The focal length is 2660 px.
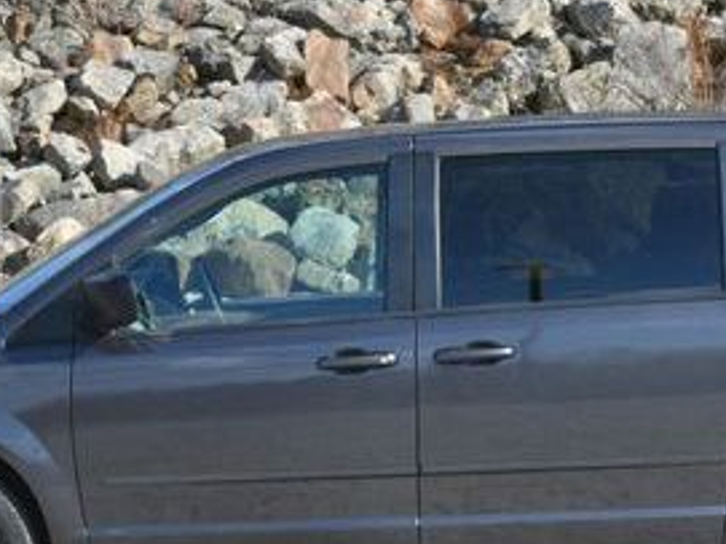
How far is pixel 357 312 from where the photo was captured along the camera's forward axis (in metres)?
8.26

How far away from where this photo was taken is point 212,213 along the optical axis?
8351 millimetres

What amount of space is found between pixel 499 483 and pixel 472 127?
3.81 ft

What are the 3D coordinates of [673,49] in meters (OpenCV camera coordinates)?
(2.31, -1.65, 19.65)

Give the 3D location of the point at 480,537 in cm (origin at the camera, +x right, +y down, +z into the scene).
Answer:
(36, 82, 820)

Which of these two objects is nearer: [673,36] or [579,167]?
[579,167]

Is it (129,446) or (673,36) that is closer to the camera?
(129,446)

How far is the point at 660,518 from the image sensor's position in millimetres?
8216

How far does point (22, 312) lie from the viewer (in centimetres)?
830

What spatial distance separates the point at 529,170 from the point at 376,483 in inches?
43.2

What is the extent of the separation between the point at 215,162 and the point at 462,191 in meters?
0.82

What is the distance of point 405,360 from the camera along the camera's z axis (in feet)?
26.8

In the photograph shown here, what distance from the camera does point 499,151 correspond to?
8372mm

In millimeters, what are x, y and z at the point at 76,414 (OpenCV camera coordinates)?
(-880, 436, 8186)

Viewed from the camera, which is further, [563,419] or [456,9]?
[456,9]

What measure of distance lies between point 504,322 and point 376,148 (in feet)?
2.32

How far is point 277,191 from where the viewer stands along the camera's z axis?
27.5ft

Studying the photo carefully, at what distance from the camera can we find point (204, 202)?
8352 millimetres

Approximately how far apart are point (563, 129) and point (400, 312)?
804 mm

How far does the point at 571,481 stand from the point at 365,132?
4.23 ft

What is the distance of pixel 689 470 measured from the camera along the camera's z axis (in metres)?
8.21
